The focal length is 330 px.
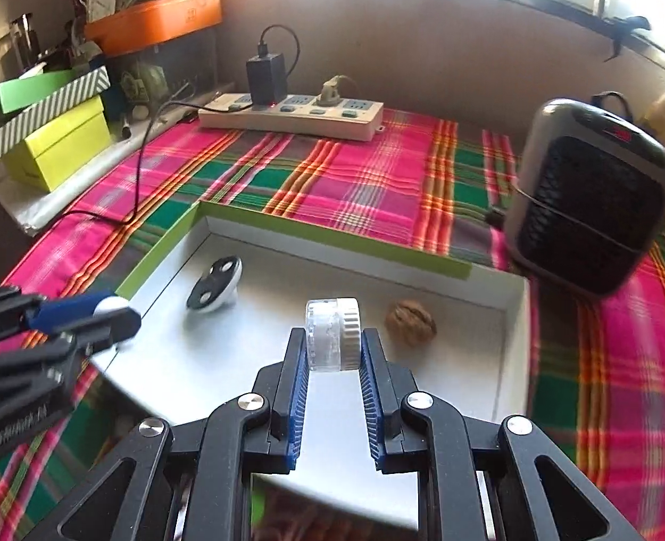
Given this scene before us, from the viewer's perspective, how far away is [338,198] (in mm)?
282

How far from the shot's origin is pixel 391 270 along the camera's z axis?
20.9cm

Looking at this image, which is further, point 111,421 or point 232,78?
point 232,78

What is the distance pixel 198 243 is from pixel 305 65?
413 mm

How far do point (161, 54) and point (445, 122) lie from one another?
18.63 inches

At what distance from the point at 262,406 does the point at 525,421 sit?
67 millimetres

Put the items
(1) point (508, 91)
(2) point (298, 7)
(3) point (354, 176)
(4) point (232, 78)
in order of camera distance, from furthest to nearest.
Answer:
(4) point (232, 78), (2) point (298, 7), (1) point (508, 91), (3) point (354, 176)

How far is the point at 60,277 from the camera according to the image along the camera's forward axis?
231 mm

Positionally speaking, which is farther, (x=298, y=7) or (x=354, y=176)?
(x=298, y=7)

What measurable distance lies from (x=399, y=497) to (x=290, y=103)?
42.5cm

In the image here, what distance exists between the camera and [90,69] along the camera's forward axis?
382mm

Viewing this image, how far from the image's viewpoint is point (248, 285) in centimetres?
22.1

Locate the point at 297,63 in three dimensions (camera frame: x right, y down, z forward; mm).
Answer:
(-60, -358, 484)

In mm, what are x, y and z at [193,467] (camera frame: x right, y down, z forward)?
(-34, 49, 65)

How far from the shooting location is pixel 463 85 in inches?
15.87

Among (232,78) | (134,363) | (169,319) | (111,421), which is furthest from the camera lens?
(232,78)

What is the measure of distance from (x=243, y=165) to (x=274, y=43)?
0.32 m

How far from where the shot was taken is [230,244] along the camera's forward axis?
0.25m

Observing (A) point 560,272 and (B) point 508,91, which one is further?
(B) point 508,91

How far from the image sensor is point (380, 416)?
0.247 feet

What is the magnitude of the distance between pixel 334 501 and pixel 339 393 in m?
0.06

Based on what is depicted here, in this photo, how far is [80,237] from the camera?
10.47 inches

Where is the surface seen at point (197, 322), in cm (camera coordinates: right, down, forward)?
(-8.9, 3.5, 20.1)
